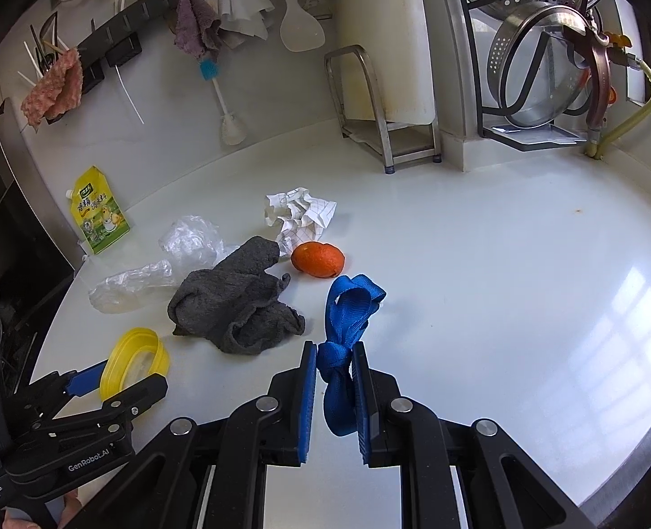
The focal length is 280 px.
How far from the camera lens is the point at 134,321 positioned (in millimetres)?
249

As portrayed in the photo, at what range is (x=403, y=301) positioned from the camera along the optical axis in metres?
0.183

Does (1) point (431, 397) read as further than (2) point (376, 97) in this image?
No

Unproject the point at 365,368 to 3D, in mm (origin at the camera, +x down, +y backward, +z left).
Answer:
(37, -92, -14)

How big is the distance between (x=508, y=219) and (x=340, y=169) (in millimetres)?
235

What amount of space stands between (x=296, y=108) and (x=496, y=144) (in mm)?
349

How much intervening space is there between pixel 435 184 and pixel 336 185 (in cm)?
12.0

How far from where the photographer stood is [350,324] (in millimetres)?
119

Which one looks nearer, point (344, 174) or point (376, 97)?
point (376, 97)

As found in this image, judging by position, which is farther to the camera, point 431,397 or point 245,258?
point 245,258

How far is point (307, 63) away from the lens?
15.73 inches

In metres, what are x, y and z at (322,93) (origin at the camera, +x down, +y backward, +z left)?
(-0.319, -0.443, 0.007)

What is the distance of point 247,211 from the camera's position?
0.351m

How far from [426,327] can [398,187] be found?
0.186 meters

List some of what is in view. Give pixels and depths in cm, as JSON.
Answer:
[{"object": "grey cloth", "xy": [237, 297], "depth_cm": 18.7}, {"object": "orange peel", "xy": [318, 259], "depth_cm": 20.8}, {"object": "crumpled checked paper", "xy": [302, 216], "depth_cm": 23.4}, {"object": "bottle brush", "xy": [223, 103], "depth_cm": 41.5}, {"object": "blue ribbon strap", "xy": [347, 317], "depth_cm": 12.0}, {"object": "cutting board", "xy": [404, 64], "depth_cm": 19.7}]

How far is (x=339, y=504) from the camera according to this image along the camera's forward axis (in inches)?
3.83

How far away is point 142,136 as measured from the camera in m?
0.410

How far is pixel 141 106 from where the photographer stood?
0.372 meters
